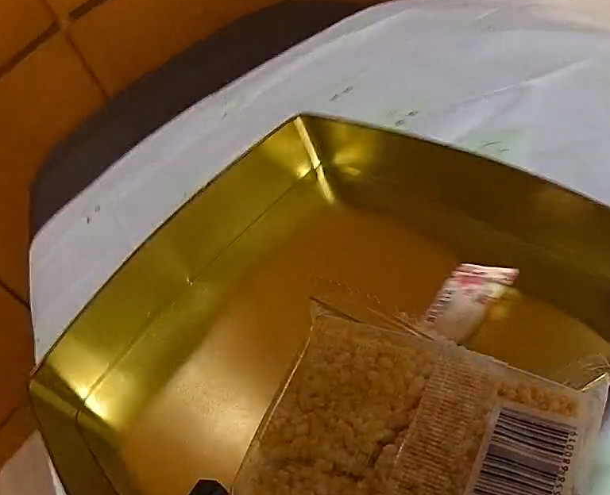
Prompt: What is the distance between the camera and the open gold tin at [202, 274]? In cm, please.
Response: 34.3 cm from the camera.

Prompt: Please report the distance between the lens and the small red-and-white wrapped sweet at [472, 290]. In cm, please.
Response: The depth is 24.2 cm.

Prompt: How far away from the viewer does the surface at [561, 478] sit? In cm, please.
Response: 7.7 cm, roughly.

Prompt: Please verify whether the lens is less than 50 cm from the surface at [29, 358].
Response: no

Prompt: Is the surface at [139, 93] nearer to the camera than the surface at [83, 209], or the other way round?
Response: Closer: the surface at [83, 209]

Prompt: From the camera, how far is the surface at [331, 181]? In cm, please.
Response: The surface at [331, 181] sits about 35.9 cm away.

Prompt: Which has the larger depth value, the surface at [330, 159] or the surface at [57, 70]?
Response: The surface at [57, 70] lies farther out.

